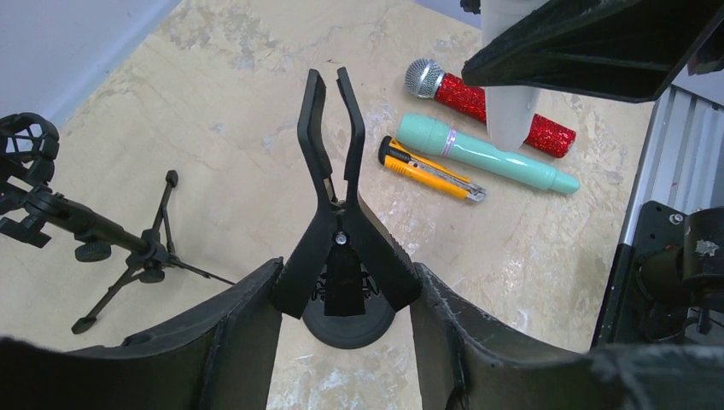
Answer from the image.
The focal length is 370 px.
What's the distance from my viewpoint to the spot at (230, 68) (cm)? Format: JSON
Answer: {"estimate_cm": 51.6}
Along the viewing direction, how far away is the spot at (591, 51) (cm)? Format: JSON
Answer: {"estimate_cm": 14.2}
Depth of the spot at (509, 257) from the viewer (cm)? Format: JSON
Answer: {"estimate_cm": 43.8}
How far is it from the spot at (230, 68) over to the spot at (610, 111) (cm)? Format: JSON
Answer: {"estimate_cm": 54.5}
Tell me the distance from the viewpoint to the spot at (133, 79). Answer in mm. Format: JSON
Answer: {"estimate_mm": 503}
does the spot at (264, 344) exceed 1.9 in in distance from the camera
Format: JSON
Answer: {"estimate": true}
